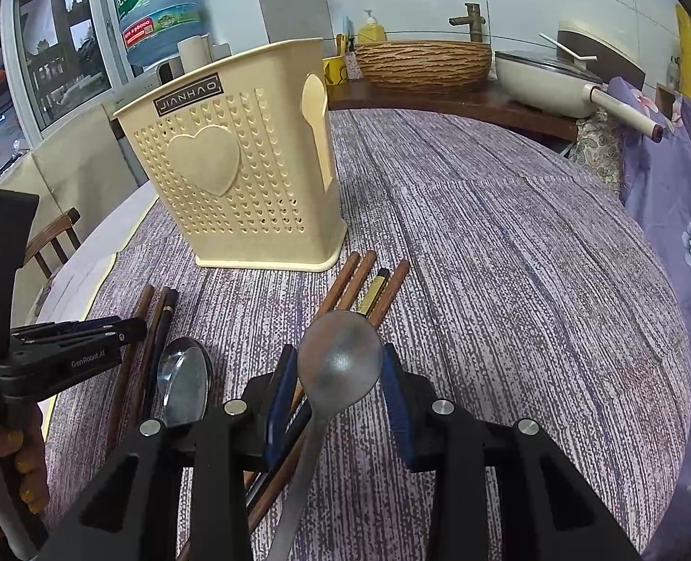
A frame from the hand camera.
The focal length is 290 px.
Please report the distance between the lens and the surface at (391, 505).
0.103 m from the camera.
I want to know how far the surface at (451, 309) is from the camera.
0.173 m, roughly.
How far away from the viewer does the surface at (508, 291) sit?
Close to 0.176 m.
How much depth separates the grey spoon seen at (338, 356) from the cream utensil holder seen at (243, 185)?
Approximately 0.056 m.
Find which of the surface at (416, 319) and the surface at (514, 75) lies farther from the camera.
I'd go with the surface at (514, 75).
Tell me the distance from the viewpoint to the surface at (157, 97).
The surface at (157, 97) sits about 0.121 m away.
